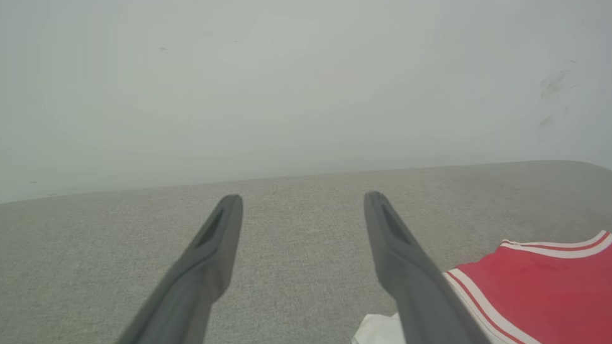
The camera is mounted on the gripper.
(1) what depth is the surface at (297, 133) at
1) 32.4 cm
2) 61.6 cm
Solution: 2
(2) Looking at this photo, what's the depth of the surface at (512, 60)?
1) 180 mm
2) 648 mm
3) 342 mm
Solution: 2
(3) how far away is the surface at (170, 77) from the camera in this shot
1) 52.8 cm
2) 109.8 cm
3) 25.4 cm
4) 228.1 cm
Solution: 1
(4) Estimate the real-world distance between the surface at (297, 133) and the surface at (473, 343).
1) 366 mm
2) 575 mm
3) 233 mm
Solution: 2
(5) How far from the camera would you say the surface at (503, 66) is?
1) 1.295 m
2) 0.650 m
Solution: 2
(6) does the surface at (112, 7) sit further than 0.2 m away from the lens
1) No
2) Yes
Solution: 2
